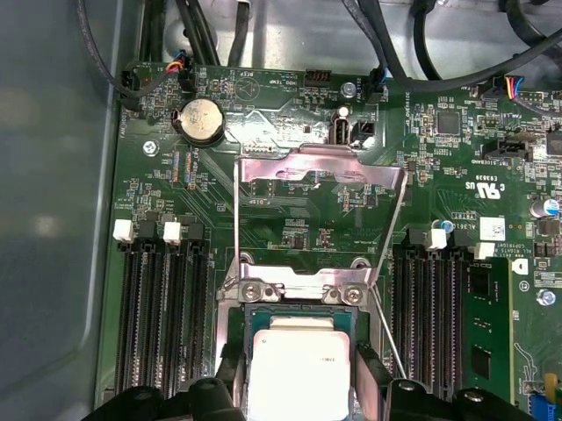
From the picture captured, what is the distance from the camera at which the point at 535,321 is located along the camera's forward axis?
16.8cm

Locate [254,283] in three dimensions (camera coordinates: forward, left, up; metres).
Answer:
(0.156, 0.011, -0.031)

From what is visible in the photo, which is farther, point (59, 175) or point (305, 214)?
point (305, 214)

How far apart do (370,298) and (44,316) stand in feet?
0.430

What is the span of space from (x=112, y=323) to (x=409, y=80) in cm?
17.4

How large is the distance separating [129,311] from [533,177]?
0.207 meters

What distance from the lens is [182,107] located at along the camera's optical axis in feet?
0.539

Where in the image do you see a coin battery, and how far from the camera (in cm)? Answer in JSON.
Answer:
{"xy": [200, 118], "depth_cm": 16.2}

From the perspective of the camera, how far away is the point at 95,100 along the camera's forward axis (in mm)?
149

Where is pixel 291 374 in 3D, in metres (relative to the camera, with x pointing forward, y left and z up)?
(0.146, -0.005, -0.068)

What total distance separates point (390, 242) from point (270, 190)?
62 millimetres

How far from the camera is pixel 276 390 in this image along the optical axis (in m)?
0.144

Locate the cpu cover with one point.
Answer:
(320, 167)

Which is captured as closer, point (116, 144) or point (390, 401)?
point (390, 401)

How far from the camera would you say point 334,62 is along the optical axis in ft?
0.622

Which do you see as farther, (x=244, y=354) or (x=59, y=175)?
(x=244, y=354)

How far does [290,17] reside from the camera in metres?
0.191

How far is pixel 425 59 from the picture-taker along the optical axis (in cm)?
18.1

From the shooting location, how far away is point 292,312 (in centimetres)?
15.5
